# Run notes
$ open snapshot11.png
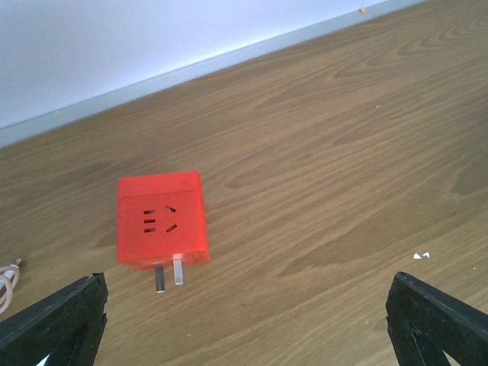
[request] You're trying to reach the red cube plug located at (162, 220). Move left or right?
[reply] left
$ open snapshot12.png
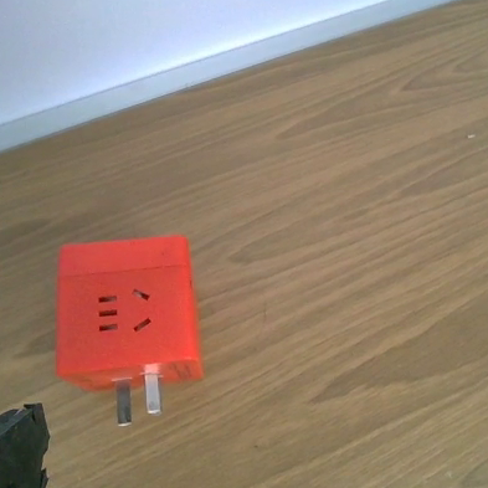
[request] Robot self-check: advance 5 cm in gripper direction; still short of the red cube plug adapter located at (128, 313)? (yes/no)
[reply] yes
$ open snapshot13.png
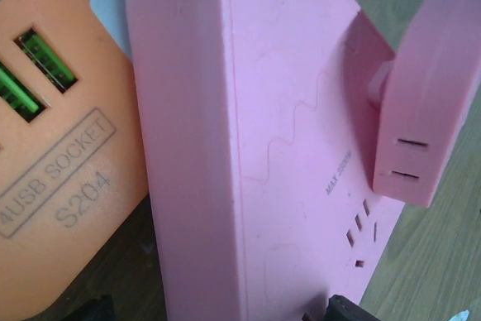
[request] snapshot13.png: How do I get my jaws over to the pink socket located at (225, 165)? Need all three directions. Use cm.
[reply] right: 0.1; up: 5.2; back: 1.3
